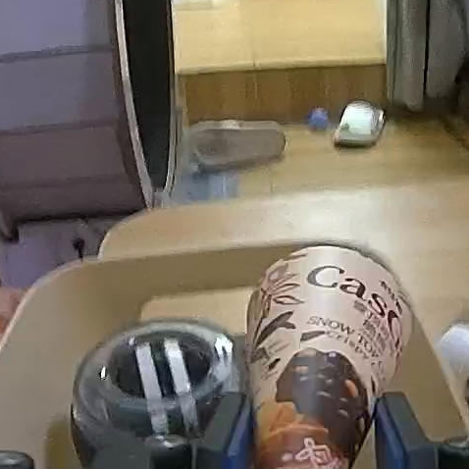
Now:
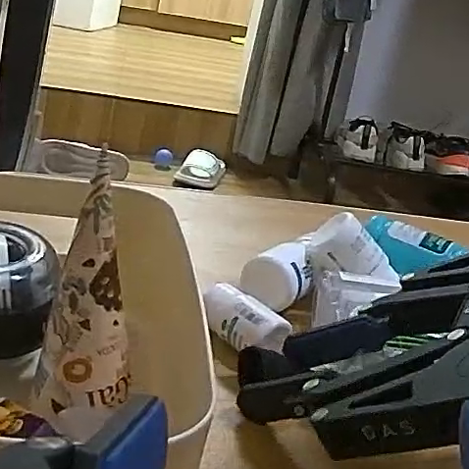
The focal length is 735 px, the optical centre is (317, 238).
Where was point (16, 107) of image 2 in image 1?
[155, 109]
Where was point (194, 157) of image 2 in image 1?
[350, 112]
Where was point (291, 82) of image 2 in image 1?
[434, 18]
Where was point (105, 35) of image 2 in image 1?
[230, 7]
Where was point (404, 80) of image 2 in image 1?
out of view
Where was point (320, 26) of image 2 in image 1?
out of view
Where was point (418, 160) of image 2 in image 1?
out of view
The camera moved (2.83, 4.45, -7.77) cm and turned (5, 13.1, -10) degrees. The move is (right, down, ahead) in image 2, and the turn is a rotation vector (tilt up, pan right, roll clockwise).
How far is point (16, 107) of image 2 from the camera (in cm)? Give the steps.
Same point in image 1: (155, 109)
Lens distortion: too large to triangulate
Estimated depth ≈ 165.9 cm
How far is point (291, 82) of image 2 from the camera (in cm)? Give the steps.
Same point in image 1: (434, 18)
Lens distortion: too large to triangulate
Estimated depth ≈ 211.1 cm
